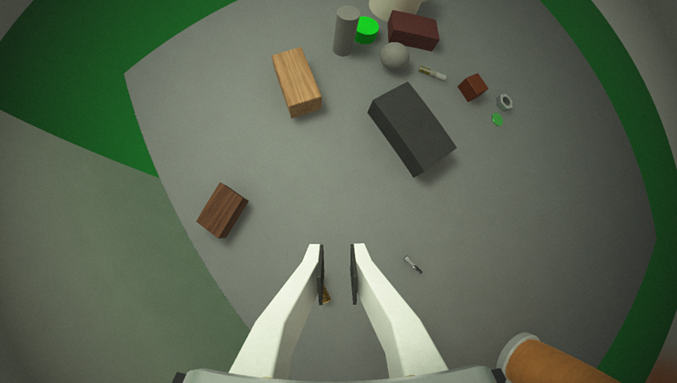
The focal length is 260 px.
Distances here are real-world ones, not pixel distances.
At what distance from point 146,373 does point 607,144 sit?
1.029 meters

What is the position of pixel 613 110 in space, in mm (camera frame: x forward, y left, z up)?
(425, -771, 227)

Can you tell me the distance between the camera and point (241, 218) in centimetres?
30.7

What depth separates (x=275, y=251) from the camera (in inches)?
12.02

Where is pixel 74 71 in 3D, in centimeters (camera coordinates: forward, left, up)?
(98.4, 174.6, 79.5)

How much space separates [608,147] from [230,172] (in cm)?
80.8

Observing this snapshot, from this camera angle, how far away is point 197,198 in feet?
1.001

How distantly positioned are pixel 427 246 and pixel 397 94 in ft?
0.643

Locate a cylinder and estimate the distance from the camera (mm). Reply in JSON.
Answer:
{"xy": [345, 29], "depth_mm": 293}

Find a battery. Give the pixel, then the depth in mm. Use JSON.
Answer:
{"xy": [432, 73], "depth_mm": 351}

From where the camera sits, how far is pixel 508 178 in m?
0.349

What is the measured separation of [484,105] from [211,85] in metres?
0.418

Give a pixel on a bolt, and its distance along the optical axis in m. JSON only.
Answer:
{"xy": [412, 264], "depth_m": 0.311}

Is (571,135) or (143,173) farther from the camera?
(143,173)

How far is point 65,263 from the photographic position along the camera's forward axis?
219 mm

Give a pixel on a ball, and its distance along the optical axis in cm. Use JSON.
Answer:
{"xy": [394, 56], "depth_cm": 31.7}

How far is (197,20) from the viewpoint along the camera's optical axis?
109.2 cm

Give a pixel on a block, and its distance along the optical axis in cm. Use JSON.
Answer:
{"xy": [410, 128], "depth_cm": 30.3}

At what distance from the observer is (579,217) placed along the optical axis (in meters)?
0.357

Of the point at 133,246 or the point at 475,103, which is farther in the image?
the point at 133,246

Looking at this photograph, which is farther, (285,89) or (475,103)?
(475,103)

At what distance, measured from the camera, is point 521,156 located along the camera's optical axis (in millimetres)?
358
